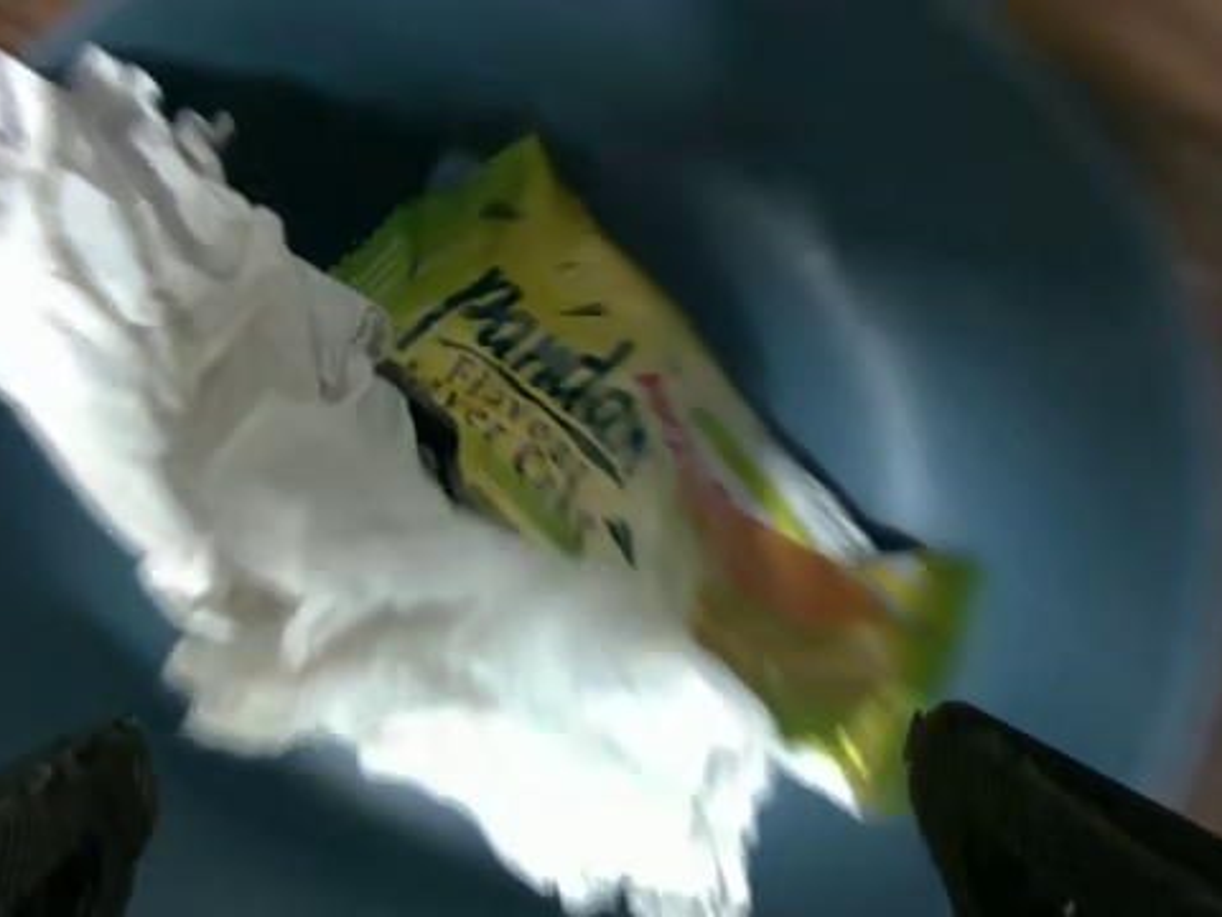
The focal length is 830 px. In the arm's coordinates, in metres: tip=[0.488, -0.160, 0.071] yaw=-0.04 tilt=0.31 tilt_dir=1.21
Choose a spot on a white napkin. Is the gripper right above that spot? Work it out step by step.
White napkin: at (398, 635)
Spot straight below the gripper: (503, 672)
Offset right in the picture ~ -0.015 m
Offset up in the picture ~ 0.006 m
Picture right, in the arm's axes = (cos(yaw), sin(yaw)) = (cos(-0.04), sin(-0.04)) = (0.999, -0.040)
Picture up, in the arm's axes = (-sin(yaw), cos(yaw)) = (0.040, 0.999)
Move = offset right * picture right + offset up * picture up = -0.015 * (0.999, -0.040) + 0.006 * (0.040, 0.999) = (-0.015, 0.007) m
Target = tip + move = (0.488, -0.160) + (-0.015, 0.007) = (0.473, -0.153) m
Distance to move = sqrt((-0.015)**2 + 0.007**2) = 0.017 m
Lined up (within 0.02 m)? 0.017 < 0.02, so yes
